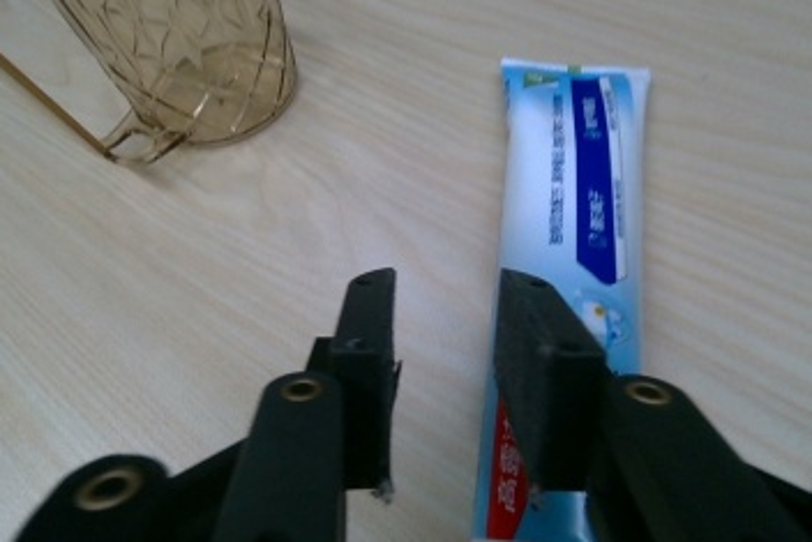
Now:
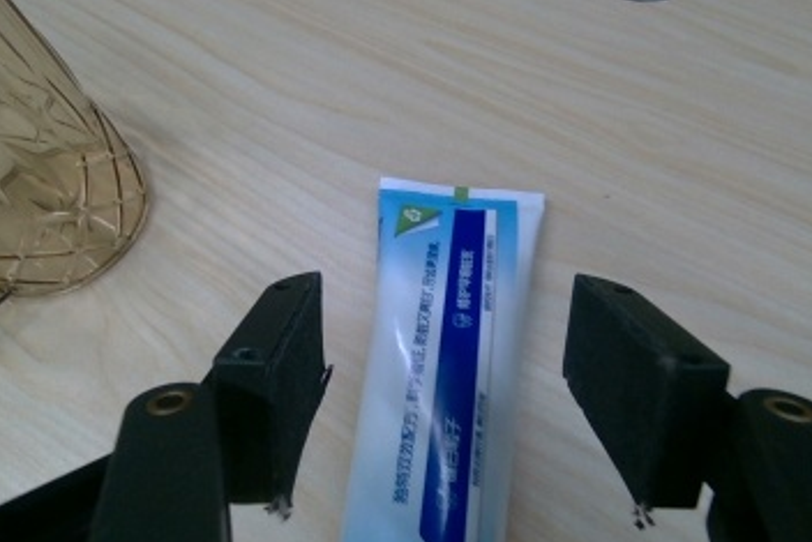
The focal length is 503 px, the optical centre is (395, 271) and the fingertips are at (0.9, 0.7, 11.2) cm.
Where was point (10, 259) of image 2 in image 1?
[187, 117]
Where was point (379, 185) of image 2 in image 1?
[500, 63]
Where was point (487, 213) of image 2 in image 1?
[601, 79]
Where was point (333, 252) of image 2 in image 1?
[460, 116]
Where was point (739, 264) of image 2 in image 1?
out of view
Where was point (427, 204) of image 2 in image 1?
[546, 73]
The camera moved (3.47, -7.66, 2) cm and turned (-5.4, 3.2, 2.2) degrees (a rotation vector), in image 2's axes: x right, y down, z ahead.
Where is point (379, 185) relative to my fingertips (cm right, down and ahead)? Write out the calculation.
In image 1: (500, 63)
Lens distortion: small
Without the rotation = (500, 63) rotated by (5.4, -3.2, -2.2) degrees = (466, 4)
Shift in y = 4 - 185 = -181 px
Pixels from centre = 4 - 271 = -267 px
Depth = (focal length * move down - pixels from centre * move ahead) / shift = (503 * (-7.66) - (-267) * 2) / (-181) = (-3852.98 - (-534)) / (-181) = -3318.98 / (-181) = 18.3 cm
Right of the camera = (x - centre x) * depth / focal length = (379 - 395) * 18.3 / 503 = -0.6 cm
Down from the camera = (y - centre y) * depth / focal length = (185 - 271) * 18.3 / 503 = -3.1 cm
Offset = (right, down, depth) - fingertips = (-0.6, -3.1, 18.3) - (0.9, 0.7, 11.2) = (-1.5, -3.8, 7.1) cm
Between the fingers? no
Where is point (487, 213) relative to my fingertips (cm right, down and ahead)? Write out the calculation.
In image 1: (601, 79)
Lens distortion: small
Without the rotation = (601, 79) rotated by (5.4, -3.2, -2.2) degrees = (568, 20)
Shift in y = 20 - 213 = -193 px
Pixels from centre = 20 - 271 = -251 px
Depth = (focal length * move down - pixels from centre * move ahead) / shift = (503 * (-7.66) - (-251) * 2) / (-193) = (-3852.98 - (-502)) / (-193) = -3350.98 / (-193) = 17.4 cm
Right of the camera = (x - centre x) * depth / focal length = (487 - 395) * 17.4 / 503 = 3.2 cm
Down from the camera = (y - centre y) * depth / focal length = (213 - 271) * 17.4 / 503 = -2.0 cm
Offset = (right, down, depth) - fingertips = (3.2, -2.0, 17.4) - (0.9, 0.7, 11.2) = (2.3, -2.7, 6.2) cm
Between the fingers? no
